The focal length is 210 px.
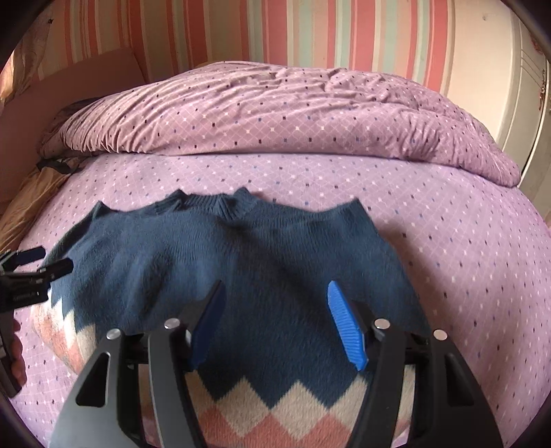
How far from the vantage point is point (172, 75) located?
1.12 metres

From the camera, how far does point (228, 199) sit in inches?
12.62

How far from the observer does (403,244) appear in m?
0.28

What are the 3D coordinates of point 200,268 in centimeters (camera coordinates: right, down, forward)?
(-8.0, 4.5, 21.5)

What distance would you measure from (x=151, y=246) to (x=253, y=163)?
27.7 centimetres

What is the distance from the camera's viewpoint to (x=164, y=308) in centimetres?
19.3

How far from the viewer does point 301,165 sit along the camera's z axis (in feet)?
1.38

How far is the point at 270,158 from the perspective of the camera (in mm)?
447

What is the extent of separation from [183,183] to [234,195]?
145 mm

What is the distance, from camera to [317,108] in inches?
16.39

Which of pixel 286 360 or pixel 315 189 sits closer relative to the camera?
pixel 286 360

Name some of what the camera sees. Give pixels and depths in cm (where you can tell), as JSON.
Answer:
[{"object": "small knitted sweater", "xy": [214, 261], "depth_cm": 20.7}, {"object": "white door", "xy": [530, 69]}, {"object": "rumpled purple duvet", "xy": [293, 114], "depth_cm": 41.3}, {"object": "purple bed sheet", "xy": [464, 261]}]

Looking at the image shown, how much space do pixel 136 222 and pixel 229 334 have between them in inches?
9.38

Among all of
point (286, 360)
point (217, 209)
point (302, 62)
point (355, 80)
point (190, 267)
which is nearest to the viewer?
point (286, 360)

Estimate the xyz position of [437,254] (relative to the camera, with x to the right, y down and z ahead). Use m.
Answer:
(0.254, 0.043, 0.260)

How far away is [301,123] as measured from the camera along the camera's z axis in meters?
0.41

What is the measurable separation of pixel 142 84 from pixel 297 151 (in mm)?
1557

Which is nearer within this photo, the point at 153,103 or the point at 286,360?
the point at 286,360
